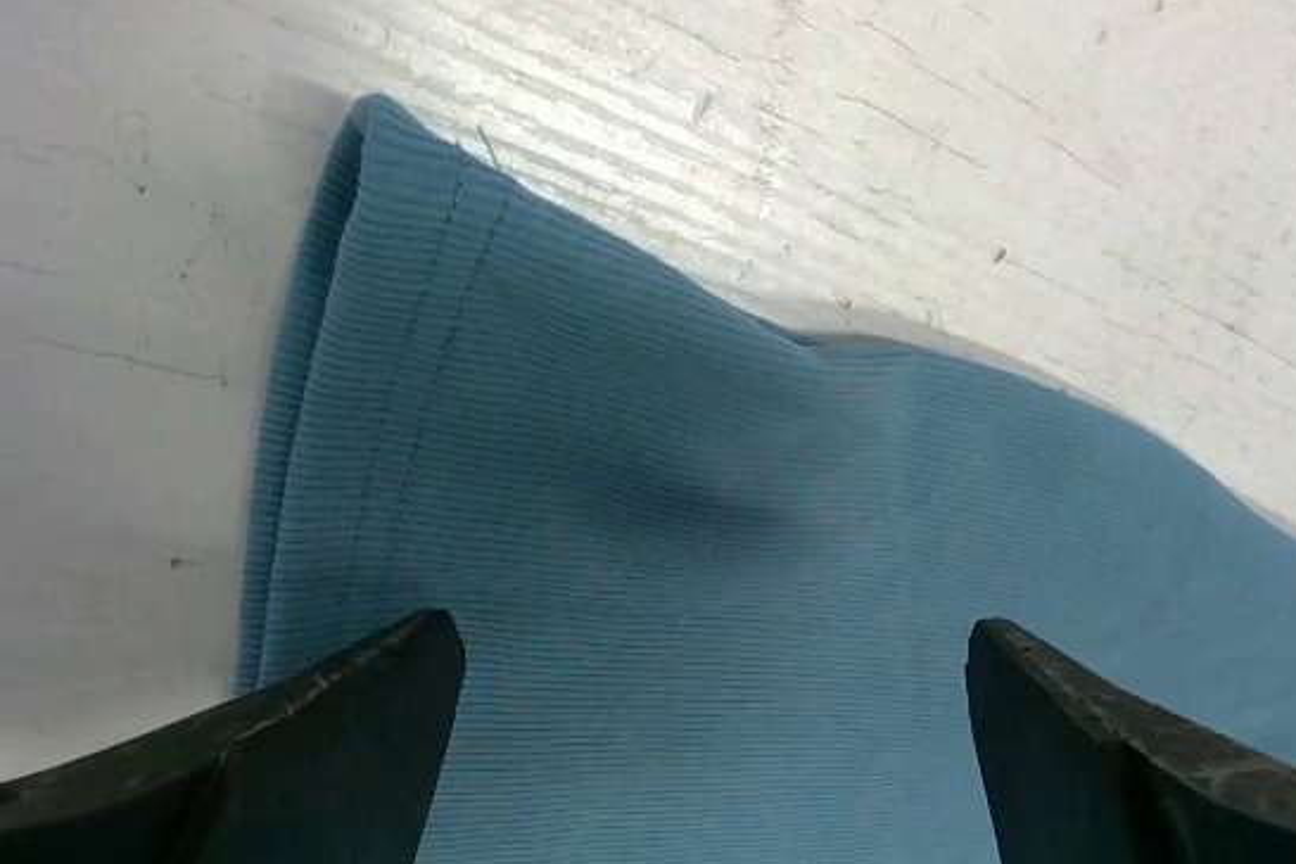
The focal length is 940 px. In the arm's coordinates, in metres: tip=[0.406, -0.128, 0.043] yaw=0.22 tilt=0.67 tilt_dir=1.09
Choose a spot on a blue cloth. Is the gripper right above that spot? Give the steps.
Blue cloth: pixel (715, 537)
Spot straight below the gripper: (648, 576)
Error right in the picture: about 0.013 m
Error up in the picture: about 0.005 m
Picture right, in the arm's axes = (cos(yaw), sin(yaw)) = (cos(0.22), sin(0.22)) = (0.976, 0.218)
Picture up, in the arm's axes = (-sin(yaw), cos(yaw)) = (-0.218, 0.976)
Move = error right * picture right + error up * picture up = 0.013 * (0.976, 0.218) + 0.005 * (-0.218, 0.976) = (0.012, 0.008) m
Target = tip + move = (0.406, -0.128) + (0.012, 0.008) = (0.418, -0.120) m
Length of the move = sqrt(0.012^2 + 0.008^2) = 0.014 m
Lined up (within 0.02 m)? 0.014 < 0.02, so yes
